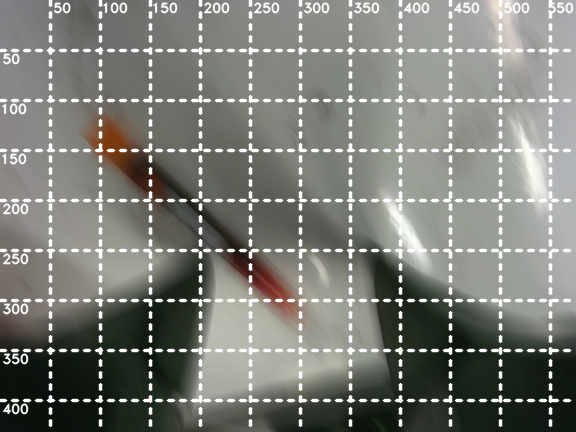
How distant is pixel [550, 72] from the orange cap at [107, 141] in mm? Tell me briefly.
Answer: ~126 millimetres
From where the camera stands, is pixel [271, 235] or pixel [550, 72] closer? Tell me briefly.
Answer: Pixel [550, 72].
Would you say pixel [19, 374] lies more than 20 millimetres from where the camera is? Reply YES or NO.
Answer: YES
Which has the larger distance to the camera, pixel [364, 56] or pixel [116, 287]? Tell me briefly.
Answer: I'd go with pixel [116, 287].
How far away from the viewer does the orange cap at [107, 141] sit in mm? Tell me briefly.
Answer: It's roughly 102 millimetres from the lens.
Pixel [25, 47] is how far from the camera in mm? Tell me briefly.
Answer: Approximately 90 millimetres.
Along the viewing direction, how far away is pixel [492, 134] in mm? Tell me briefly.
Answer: Roughly 108 millimetres.
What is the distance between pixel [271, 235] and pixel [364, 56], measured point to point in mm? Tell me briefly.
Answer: Around 73 millimetres, point to point.
